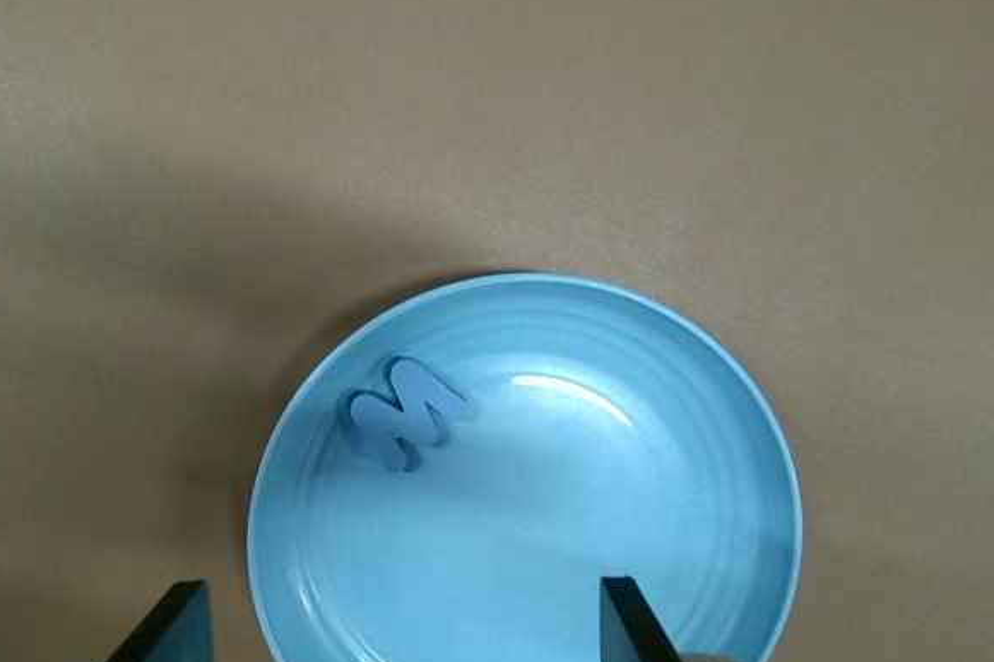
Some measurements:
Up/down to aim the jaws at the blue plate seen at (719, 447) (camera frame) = up
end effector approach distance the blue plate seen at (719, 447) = 8 centimeters
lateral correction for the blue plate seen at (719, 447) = right
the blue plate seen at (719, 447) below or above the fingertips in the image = above
